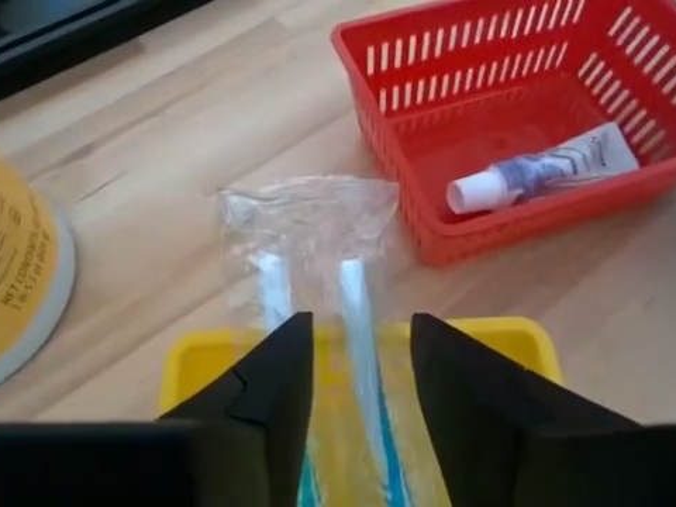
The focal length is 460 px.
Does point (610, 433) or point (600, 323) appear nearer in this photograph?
point (610, 433)

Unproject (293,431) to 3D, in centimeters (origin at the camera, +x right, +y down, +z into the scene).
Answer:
(-0.8, 3.1, 7.9)

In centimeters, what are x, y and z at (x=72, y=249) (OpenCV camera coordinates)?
(-11.8, -0.2, 19.7)

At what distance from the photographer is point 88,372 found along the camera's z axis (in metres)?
0.176

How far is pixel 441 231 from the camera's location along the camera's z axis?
0.535ft

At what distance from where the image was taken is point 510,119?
0.787ft

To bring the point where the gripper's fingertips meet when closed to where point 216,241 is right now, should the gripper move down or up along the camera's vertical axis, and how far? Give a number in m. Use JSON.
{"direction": "up", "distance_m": 0.025}

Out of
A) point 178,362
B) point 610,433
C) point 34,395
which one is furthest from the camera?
point 34,395

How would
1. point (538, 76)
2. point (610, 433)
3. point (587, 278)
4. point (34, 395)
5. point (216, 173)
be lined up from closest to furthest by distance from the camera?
point (610, 433), point (34, 395), point (587, 278), point (216, 173), point (538, 76)

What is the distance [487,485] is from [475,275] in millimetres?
139

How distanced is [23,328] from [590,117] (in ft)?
0.922

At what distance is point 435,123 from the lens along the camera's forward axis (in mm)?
237

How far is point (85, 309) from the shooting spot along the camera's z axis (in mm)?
188

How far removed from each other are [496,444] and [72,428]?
0.054 m

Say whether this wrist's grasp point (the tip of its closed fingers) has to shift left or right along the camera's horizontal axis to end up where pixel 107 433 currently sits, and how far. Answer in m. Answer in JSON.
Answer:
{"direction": "left", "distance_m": 0.024}

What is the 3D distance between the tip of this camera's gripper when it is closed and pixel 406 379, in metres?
0.019

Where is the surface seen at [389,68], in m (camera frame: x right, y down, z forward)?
(0.024, -0.088, 0.218)

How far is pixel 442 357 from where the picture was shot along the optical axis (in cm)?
8.4

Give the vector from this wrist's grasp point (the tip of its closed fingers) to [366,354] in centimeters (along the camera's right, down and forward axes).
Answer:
(0.0, 0.4, 0.1)

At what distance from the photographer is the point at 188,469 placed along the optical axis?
3.6 cm

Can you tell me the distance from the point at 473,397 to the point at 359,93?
0.143 metres

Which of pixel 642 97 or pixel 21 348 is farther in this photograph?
pixel 642 97

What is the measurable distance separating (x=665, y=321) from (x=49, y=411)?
9.86 inches

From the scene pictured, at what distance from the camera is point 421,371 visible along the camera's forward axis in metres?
0.096

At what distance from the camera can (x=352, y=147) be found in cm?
23.4

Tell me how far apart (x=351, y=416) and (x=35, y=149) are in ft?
0.714

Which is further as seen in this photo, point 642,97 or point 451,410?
point 642,97
